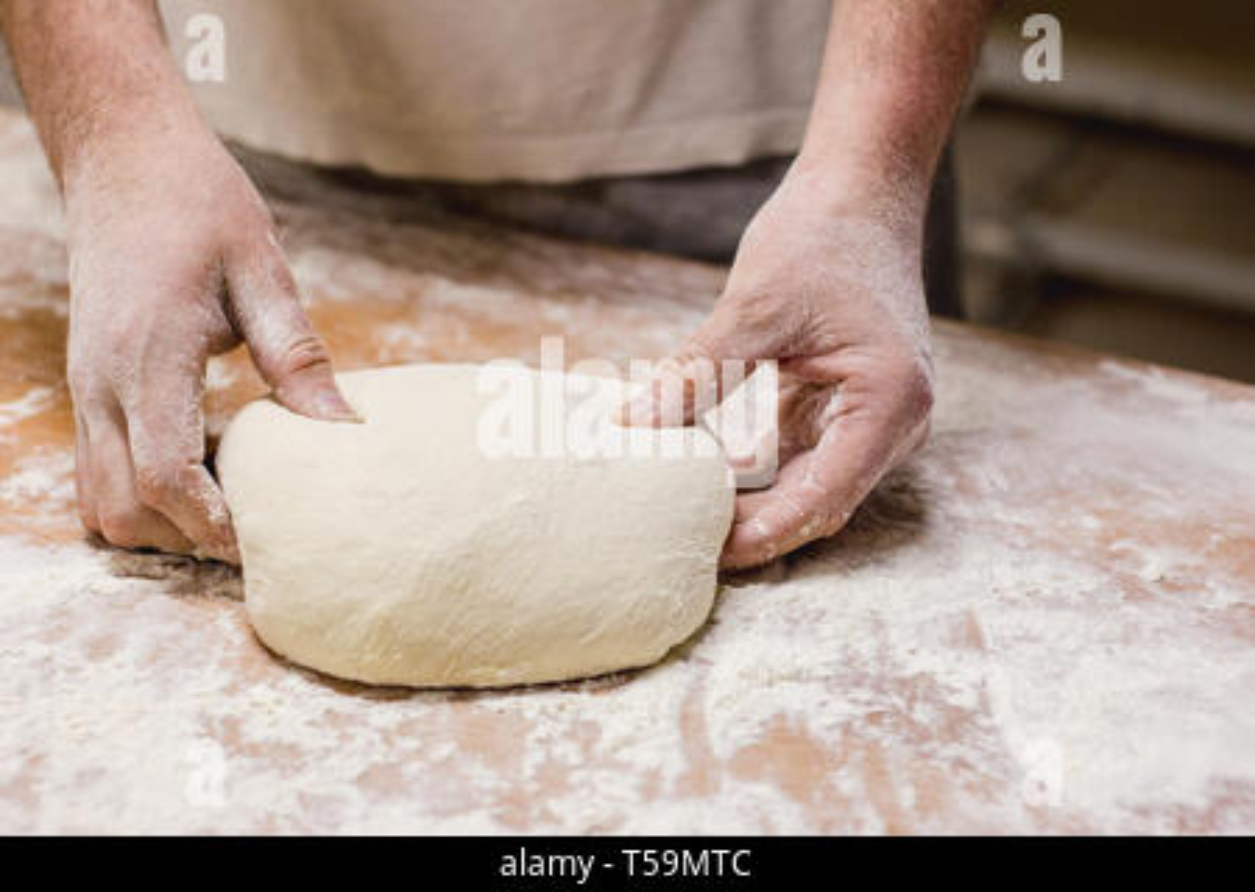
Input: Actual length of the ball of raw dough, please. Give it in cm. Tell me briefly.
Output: Approximately 20.5 cm.
